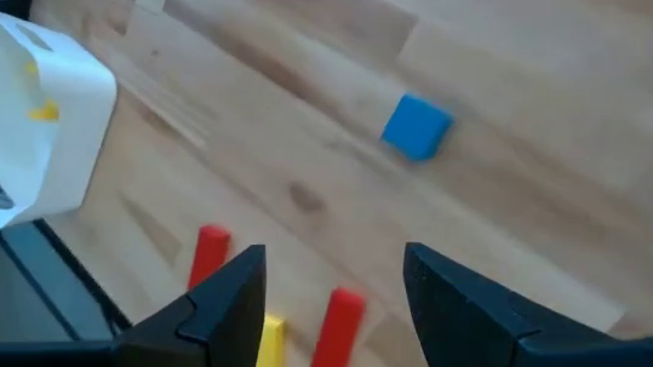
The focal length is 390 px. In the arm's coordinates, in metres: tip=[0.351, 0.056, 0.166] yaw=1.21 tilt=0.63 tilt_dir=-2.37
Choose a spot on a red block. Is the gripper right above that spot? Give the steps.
Red block: at (347, 302)
Going straight down, the gripper lands at: (467, 197)
Error right in the image ≈ -0.079 m
Error up in the image ≈ -0.083 m
Image right, in the arm's axes = (cos(yaw), sin(yaw)) = (cos(1.21), sin(1.21)) = (0.353, 0.936)
Image up, in the arm's axes = (-sin(yaw), cos(yaw)) = (-0.936, 0.353)
Move = error right · image right + error up · image up = -0.079 · (0.353, 0.936) + (-0.083) · (-0.936, 0.353) = (0.050, -0.103) m
New position = tip + move = (0.351, 0.056) + (0.050, -0.103) = (0.401, -0.047) m
Length of the move = √(0.050² + (-0.103)²) = 0.114 m
Lined up (within 0.02 m)? 0.114 ≥ 0.02, so no
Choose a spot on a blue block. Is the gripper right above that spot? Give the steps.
Blue block: at (419, 122)
Going straight down, the gripper lands at: (467, 197)
Error right in the image ≈ -0.024 m
Error up in the image ≈ 0.047 m
Image right, in the arm's axes = (cos(yaw), sin(yaw)) = (cos(1.21), sin(1.21)) = (0.353, 0.936)
Image up, in the arm's axes = (-sin(yaw), cos(yaw)) = (-0.936, 0.353)
Move = error right · image right + error up · image up = -0.024 · (0.353, 0.936) + 0.047 · (-0.936, 0.353) = (-0.052, -0.006) m
New position = tip + move = (0.351, 0.056) + (-0.052, -0.006) = (0.299, 0.050) m
Length of the move = √((-0.052)² + (-0.006)²) = 0.052 m
Lined up (within 0.02 m)? 0.052 ≥ 0.02, so no
